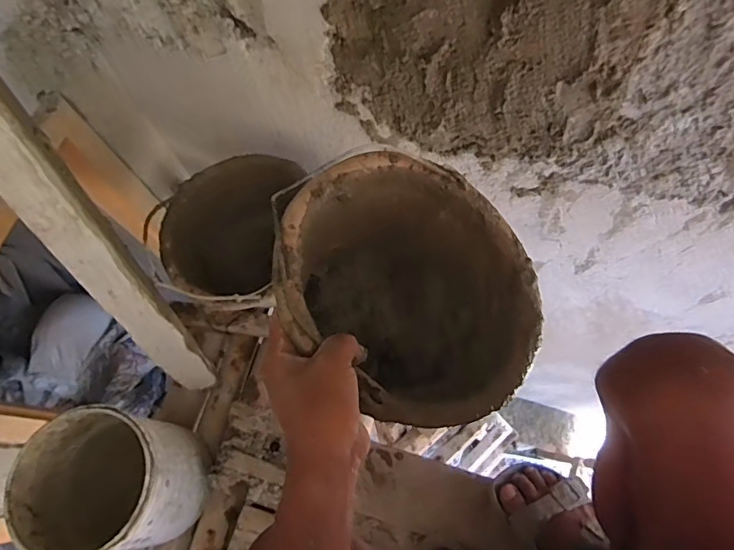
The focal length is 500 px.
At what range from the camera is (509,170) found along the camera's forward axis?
0.772 m

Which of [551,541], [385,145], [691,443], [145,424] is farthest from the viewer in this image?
[385,145]

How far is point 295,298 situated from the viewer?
392mm

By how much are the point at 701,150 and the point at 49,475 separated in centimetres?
96.6

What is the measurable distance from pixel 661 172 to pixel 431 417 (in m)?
0.523

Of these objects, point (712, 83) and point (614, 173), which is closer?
point (712, 83)

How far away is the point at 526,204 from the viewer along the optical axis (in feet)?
2.764

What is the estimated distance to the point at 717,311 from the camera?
0.991 metres

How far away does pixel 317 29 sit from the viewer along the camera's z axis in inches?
25.13

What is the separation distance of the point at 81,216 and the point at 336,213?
29.0cm

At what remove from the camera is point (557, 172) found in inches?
29.20

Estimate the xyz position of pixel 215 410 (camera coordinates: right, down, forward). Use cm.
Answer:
(-25.1, 22.8, 85.8)

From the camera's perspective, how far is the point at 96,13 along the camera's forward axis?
30.27 inches

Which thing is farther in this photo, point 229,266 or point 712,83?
point 229,266

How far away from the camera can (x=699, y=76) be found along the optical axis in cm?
54.0

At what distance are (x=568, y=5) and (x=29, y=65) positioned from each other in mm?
721

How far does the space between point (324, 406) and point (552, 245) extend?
2.459ft

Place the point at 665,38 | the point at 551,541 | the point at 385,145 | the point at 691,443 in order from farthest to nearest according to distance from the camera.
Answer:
the point at 385,145 → the point at 551,541 → the point at 665,38 → the point at 691,443

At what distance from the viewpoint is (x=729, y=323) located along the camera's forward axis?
1031 millimetres

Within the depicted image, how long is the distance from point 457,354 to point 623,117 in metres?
0.381

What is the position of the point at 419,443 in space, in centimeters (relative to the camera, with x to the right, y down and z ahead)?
(10.1, 31.7, 93.2)

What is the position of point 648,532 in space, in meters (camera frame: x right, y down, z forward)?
(0.220, 0.201, 0.372)

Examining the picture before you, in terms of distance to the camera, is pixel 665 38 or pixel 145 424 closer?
pixel 665 38
